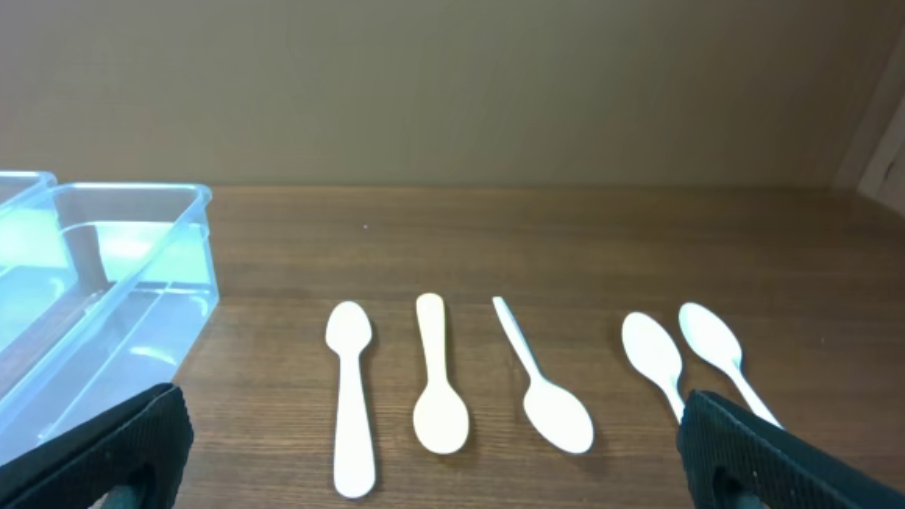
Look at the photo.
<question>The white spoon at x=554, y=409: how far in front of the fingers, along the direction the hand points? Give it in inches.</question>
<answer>6.8 inches</answer>
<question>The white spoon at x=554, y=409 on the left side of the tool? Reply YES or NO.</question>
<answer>NO</answer>
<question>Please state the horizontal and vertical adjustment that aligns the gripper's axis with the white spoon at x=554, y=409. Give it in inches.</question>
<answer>right: 3.0 inches / down: 6.6 inches</answer>
